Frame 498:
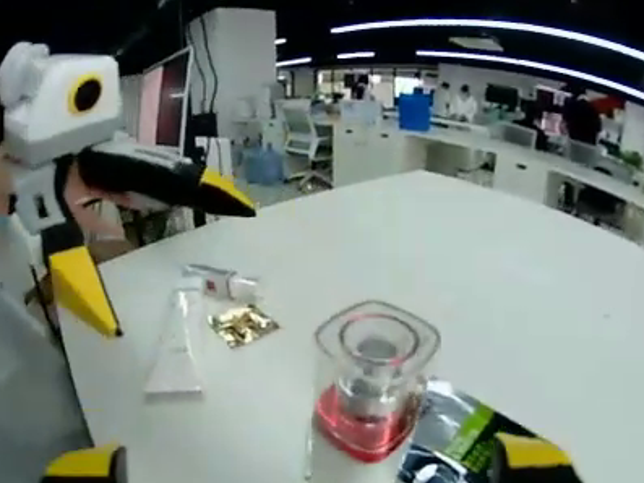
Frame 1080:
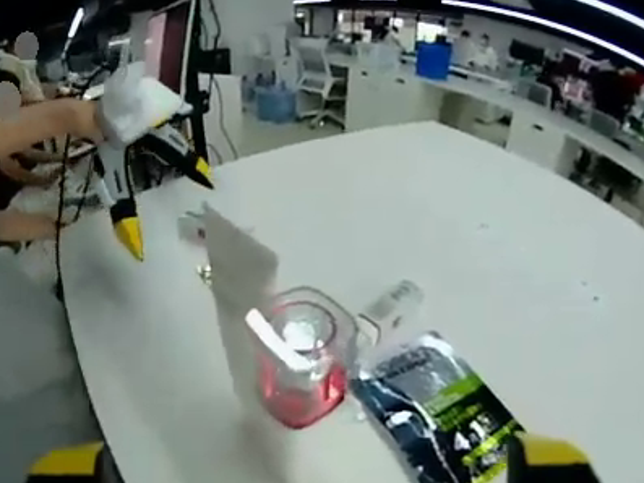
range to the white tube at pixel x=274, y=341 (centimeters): 12.8
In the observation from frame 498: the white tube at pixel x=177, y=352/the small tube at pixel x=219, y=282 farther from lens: small tube
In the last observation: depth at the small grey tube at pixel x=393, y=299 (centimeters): 33.5
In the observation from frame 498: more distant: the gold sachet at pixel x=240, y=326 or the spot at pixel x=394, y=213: spot at pixel x=394, y=213
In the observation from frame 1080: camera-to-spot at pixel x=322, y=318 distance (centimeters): 13.2
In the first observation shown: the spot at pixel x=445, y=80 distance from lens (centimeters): 494.3
